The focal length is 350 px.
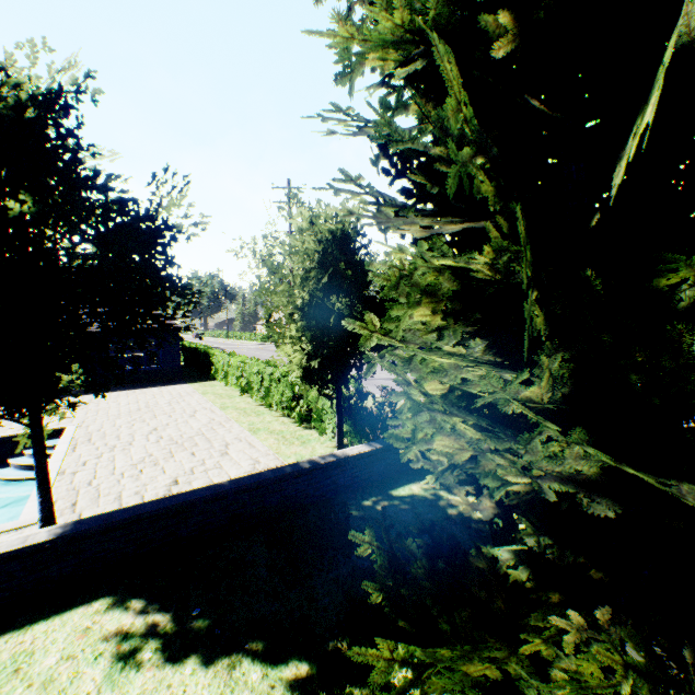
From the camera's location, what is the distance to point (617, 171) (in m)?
1.86

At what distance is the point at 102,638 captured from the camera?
4036 mm

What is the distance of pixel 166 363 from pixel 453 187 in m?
25.2

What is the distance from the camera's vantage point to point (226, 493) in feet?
19.5

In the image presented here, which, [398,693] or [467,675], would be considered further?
[398,693]

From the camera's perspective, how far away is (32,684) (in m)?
3.53

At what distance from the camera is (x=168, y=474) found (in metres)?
8.45

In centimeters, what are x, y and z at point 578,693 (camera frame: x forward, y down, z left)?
(187, 186, -124)

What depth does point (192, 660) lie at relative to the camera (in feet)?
12.3

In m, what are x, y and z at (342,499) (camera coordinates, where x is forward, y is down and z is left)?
(7.02, 3.06, 0.11)

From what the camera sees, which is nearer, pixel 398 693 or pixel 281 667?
pixel 398 693

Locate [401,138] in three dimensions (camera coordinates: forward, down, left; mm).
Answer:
(2182, -1300, -334)

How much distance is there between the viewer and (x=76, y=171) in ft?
17.6

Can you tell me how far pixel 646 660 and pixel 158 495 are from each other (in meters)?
8.07

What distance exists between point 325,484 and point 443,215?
5829mm

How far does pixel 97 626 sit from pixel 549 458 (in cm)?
545

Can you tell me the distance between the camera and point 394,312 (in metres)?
2.74

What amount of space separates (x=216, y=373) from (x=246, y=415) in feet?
28.7

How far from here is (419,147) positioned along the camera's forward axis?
2.21 m

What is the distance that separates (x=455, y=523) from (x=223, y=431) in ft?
27.0

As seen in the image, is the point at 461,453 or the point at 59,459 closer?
the point at 461,453

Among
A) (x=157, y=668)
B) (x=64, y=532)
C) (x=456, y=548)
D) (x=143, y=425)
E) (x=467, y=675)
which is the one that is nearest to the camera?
(x=467, y=675)

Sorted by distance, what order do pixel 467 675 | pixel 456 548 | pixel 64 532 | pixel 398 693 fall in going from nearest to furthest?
pixel 467 675 → pixel 398 693 → pixel 456 548 → pixel 64 532
